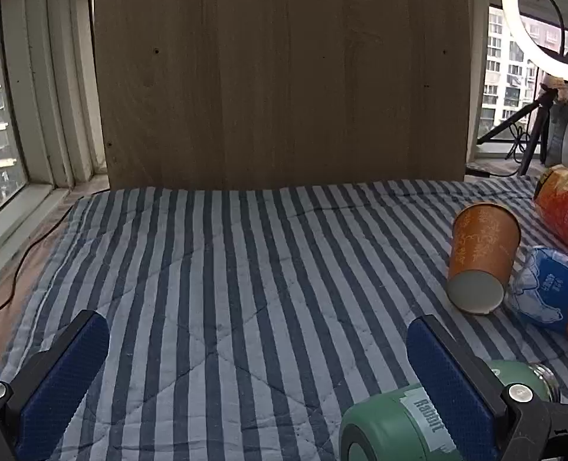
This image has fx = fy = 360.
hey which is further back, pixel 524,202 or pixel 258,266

pixel 524,202

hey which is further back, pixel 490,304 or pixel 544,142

pixel 544,142

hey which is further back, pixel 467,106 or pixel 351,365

pixel 467,106

